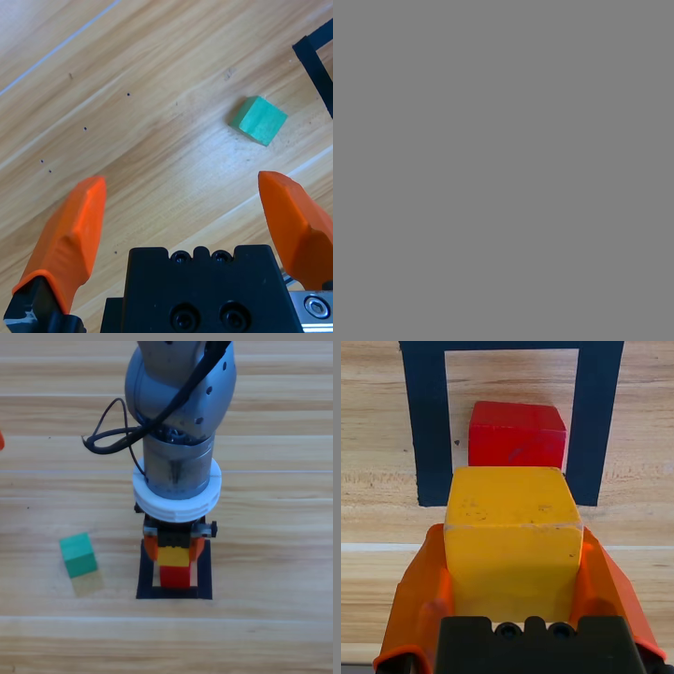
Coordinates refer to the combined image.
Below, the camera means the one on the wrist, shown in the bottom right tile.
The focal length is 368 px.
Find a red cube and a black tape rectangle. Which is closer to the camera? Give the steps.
Red cube: pixel (517, 434), depth ≈ 14.8 cm
Black tape rectangle: pixel (432, 423), depth ≈ 18.7 cm
Compare the depths: 14.8 < 18.7
Closer to the camera: red cube
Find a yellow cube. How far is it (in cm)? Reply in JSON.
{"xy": [513, 533], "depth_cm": 11.0}
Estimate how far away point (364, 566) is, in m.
0.236
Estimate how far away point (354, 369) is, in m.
0.175
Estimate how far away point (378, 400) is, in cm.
18.2
